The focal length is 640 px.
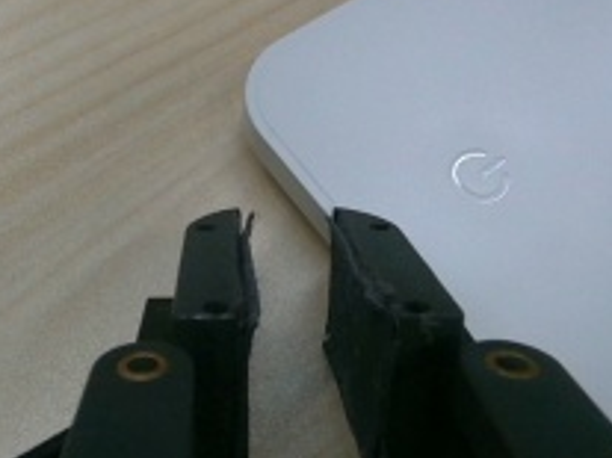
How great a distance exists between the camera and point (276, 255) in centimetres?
11.9

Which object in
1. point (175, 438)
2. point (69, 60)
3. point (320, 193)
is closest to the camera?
point (175, 438)

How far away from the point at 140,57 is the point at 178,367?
94 millimetres

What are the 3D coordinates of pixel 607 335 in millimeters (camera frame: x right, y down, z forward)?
(46, 16, 104)

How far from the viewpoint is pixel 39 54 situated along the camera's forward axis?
0.133 metres

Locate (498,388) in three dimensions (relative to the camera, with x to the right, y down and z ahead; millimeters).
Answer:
(18, 15, 63)

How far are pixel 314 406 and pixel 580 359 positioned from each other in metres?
0.042

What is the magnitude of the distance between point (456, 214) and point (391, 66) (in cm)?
3.2

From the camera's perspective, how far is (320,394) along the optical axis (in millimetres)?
109

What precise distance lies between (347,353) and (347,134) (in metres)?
0.044

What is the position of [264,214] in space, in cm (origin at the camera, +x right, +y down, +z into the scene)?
(-0.8, -0.3, 12.2)

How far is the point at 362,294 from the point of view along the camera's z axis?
0.256ft

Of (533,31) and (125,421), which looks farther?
(533,31)

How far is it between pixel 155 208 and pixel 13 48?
5.1 centimetres

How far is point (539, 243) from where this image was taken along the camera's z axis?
0.362ft

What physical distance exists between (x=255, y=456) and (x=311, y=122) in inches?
2.28

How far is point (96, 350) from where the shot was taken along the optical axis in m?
0.107

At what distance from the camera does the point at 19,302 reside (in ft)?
0.356

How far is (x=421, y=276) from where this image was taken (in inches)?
3.08

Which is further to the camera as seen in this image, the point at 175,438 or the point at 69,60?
the point at 69,60

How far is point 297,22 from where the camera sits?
146mm

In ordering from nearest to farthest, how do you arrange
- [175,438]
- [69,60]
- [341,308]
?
[175,438], [341,308], [69,60]

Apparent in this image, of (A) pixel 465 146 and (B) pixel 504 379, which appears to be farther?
(A) pixel 465 146
